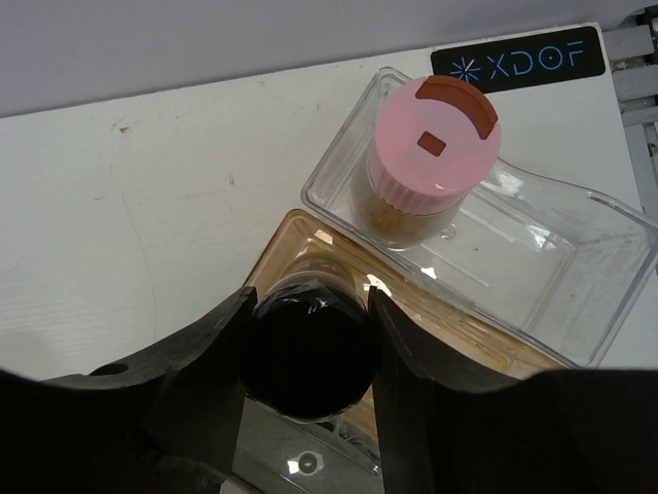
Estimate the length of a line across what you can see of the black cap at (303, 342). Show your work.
True span: about 4.1 cm
Endpoints: (253, 317), (373, 377)
Span in the image = sqrt((373 - 253)^2 + (377 - 317)^2) = 134 px
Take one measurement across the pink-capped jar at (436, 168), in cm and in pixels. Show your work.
True span: about 4.0 cm
Endpoints: (373, 137), (472, 186)
Span in the image = sqrt((472 - 373)^2 + (186 - 137)^2) = 110 px
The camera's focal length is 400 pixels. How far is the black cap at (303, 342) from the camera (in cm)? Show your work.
Distance = focal length * true span / span in the image = 400 * 4.1 / 134 = 12.2 cm
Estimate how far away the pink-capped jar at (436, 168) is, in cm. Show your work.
Distance = focal length * true span / span in the image = 400 * 4.0 / 110 = 14.5 cm
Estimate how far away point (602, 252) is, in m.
0.225
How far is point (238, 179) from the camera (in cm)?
26.1
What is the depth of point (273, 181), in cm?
26.0
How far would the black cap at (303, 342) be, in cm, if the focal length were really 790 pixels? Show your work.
Distance = focal length * true span / span in the image = 790 * 4.1 / 134 = 24.2 cm
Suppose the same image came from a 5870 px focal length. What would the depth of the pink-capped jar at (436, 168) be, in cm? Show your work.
Distance = focal length * true span / span in the image = 5870 * 4.0 / 110 = 213.5 cm
